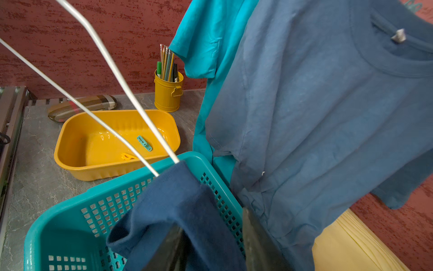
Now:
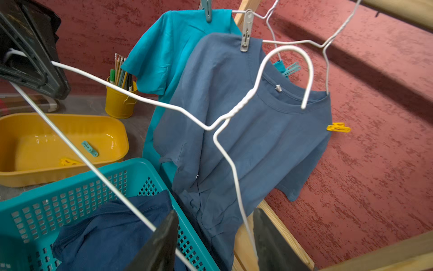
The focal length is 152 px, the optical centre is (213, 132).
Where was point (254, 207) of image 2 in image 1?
[338, 215]
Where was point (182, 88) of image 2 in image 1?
[243, 59]
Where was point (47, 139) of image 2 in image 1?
[109, 135]
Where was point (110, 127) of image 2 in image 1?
[161, 120]
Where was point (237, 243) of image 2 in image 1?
[315, 258]
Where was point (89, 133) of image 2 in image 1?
[142, 128]
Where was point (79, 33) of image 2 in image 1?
[127, 30]
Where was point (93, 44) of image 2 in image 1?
[140, 40]
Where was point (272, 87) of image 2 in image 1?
[386, 36]
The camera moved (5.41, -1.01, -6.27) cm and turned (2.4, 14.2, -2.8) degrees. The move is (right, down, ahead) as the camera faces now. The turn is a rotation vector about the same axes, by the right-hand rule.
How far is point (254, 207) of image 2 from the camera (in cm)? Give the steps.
Same point in image 1: (338, 215)
Lens distortion: small, but non-square pixels can throw off triangulation
Depth by eye: about 43.2 cm
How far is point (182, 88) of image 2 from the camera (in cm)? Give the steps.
Same point in image 1: (243, 59)
Lens distortion: small, but non-square pixels can throw off triangulation
Depth by eye: about 29.6 cm
